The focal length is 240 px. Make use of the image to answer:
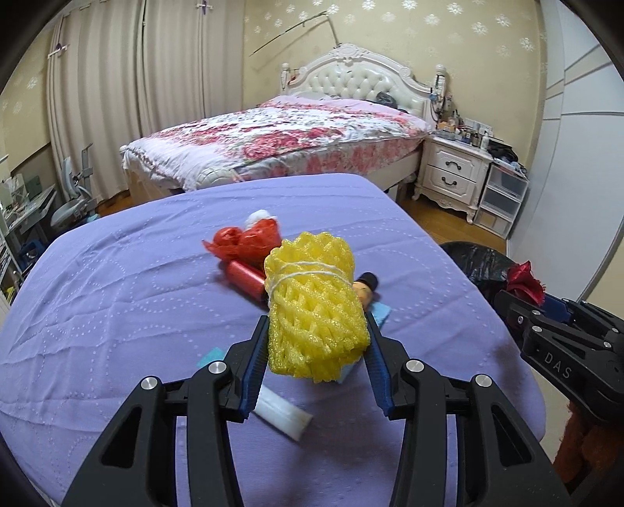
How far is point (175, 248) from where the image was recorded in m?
0.275

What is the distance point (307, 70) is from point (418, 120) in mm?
1588

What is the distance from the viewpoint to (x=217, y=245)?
0.745ft

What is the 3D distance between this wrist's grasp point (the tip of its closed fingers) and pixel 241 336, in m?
0.087

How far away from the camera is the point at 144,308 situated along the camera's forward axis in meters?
0.200

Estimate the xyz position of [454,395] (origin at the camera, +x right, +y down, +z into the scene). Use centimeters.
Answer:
(4.6, 4.4, 6.1)

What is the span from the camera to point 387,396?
65 mm

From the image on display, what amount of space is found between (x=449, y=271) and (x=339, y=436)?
0.209 meters

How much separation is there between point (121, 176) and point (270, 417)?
9.695 feet

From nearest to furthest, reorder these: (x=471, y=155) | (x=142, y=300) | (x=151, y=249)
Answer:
(x=142, y=300)
(x=151, y=249)
(x=471, y=155)

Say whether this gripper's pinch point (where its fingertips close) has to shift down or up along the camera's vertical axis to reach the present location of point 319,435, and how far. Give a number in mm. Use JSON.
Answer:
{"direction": "down", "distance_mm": 79}

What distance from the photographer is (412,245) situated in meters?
0.280

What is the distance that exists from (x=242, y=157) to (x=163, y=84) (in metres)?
2.479

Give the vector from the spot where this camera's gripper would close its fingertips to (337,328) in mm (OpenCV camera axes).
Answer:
(9, -9, -40)

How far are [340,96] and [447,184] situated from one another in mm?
1406

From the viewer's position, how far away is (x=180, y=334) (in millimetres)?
182

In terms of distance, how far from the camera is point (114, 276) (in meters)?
0.231

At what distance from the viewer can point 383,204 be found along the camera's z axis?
358 millimetres

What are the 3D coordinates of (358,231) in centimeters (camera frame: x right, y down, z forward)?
(5.6, -4.0, 30.3)

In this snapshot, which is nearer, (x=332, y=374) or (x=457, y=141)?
(x=332, y=374)

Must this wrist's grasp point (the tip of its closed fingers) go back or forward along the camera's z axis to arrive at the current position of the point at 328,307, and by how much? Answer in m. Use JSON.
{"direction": "back", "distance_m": 0.034}

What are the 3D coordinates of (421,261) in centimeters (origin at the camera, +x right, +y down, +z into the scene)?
(12.3, -0.1, 25.8)

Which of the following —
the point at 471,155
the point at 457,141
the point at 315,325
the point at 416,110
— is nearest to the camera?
the point at 315,325

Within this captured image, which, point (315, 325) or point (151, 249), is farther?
point (151, 249)

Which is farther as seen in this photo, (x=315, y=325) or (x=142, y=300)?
(x=142, y=300)

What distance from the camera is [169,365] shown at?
158mm

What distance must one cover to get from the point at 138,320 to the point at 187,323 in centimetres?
6.2
